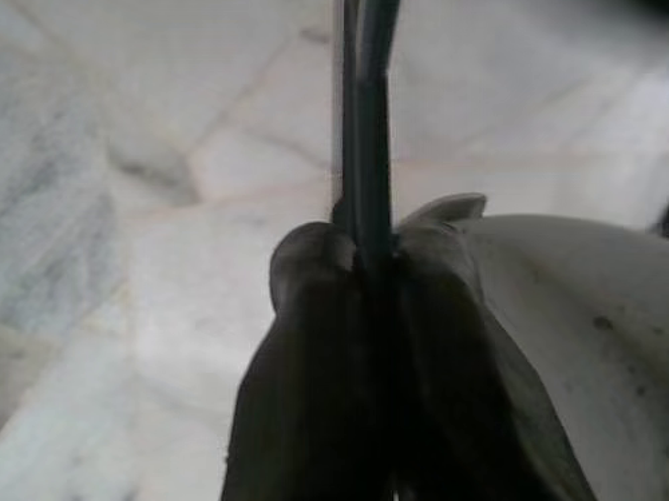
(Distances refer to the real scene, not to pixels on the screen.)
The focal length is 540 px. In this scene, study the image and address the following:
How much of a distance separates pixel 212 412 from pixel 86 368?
161 mm

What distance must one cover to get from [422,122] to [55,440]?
58.1cm

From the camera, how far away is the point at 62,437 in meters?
0.653

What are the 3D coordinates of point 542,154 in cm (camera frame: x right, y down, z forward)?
(23.2, -10.7, 59.2)

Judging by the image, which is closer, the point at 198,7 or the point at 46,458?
the point at 198,7

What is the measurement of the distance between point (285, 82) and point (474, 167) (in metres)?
0.231

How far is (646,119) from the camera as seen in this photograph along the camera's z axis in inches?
23.09

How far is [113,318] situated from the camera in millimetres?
633

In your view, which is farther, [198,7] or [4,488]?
[4,488]

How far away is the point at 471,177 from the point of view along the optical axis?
1.957 feet

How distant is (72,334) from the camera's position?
63.7 cm

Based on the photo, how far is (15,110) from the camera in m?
0.601

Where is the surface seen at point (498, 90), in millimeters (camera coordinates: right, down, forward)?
(181, -176, 581)

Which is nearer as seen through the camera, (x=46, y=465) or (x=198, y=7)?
(x=198, y=7)

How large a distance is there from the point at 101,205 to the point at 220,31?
0.242 m

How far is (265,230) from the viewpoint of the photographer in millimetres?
613

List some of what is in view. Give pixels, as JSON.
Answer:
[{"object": "thin dark rod", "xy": [367, 63]}]

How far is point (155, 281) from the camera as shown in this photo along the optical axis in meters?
0.626
